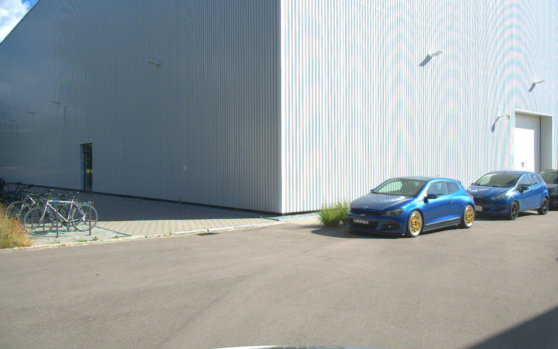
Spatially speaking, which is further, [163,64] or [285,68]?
[163,64]

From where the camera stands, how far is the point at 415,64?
63.3 ft

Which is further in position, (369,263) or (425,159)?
(425,159)

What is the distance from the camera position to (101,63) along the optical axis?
2705cm

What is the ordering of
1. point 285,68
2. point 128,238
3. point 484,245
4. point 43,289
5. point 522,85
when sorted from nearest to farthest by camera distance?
point 43,289
point 484,245
point 128,238
point 285,68
point 522,85

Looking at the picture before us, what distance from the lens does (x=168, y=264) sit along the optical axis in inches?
301

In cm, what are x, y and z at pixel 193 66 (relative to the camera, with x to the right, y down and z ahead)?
(-363, -405, 1895)

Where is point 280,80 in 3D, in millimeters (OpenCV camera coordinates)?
(-105, -2714, 14759)

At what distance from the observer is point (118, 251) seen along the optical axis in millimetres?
9352

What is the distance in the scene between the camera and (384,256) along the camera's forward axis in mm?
8733

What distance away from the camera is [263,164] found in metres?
15.5

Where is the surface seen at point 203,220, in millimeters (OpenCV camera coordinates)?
(-2474, 1445, 14479)

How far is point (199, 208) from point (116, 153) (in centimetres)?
959

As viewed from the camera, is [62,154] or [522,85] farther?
[62,154]

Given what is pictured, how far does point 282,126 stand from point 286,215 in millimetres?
2651

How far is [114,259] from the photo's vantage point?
8.44 meters

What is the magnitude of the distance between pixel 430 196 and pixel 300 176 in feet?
16.0

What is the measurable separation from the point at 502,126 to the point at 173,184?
16.7 meters

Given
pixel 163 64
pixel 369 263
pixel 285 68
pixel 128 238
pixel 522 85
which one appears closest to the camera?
pixel 369 263

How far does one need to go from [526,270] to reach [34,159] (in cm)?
4089

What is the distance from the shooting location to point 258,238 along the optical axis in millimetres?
11027

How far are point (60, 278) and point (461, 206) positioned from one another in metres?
9.85

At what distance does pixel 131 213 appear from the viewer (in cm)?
1732
